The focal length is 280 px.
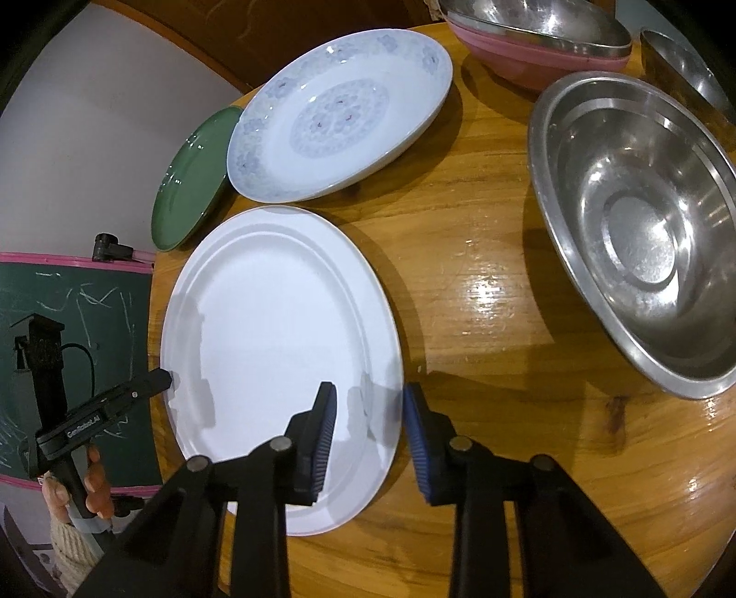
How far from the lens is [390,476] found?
138mm

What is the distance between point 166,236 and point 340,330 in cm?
25.0

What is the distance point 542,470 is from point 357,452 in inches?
3.72

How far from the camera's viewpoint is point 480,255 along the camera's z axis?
132 millimetres

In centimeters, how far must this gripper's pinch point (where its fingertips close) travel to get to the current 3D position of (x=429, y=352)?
3.6

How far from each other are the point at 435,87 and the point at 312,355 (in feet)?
0.587

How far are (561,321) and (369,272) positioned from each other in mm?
99

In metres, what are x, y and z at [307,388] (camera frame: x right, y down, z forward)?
(-0.036, 0.042, 0.159)

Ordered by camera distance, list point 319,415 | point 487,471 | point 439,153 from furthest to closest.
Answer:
point 439,153, point 319,415, point 487,471

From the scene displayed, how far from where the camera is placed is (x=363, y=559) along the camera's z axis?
0.137 m

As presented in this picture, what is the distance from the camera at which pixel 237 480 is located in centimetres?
6.3

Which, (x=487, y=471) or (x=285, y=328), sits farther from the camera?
(x=285, y=328)

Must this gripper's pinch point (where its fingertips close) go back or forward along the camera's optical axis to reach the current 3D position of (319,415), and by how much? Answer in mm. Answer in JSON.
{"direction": "back", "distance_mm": 37}

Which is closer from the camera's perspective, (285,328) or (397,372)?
(397,372)

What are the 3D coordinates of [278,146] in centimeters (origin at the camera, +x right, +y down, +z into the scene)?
(-7.1, -13.5, 18.6)

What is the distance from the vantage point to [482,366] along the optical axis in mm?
127

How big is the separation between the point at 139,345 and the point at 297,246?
528mm

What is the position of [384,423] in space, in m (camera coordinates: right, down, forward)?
(0.007, 0.050, 0.124)

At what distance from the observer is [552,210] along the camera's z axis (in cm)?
7.5

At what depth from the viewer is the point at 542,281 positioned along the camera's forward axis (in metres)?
0.118

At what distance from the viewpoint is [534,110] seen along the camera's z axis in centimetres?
7.7

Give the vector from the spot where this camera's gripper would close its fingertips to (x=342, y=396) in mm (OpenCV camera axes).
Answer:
(-16, 7, 20)

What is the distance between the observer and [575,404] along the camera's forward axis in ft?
0.344

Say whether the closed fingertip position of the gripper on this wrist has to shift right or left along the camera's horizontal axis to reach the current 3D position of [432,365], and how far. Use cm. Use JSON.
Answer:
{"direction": "right", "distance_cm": 3.0}

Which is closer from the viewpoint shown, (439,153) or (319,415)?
(319,415)

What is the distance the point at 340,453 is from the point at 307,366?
0.177 feet

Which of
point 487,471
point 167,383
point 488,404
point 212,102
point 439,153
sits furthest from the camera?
point 212,102
